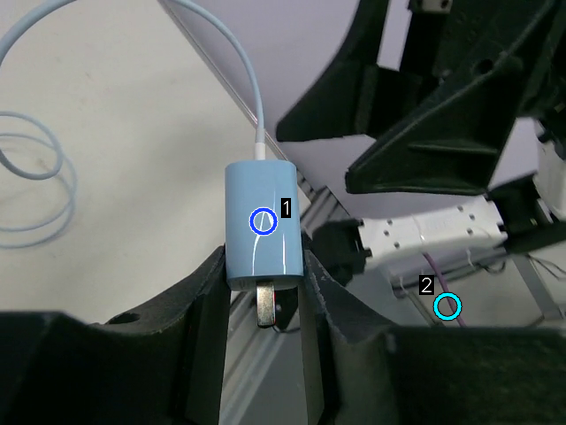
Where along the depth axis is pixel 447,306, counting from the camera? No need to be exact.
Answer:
36 inches
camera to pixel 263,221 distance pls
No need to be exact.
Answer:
5 inches
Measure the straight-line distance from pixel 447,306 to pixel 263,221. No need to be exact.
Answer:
37 inches
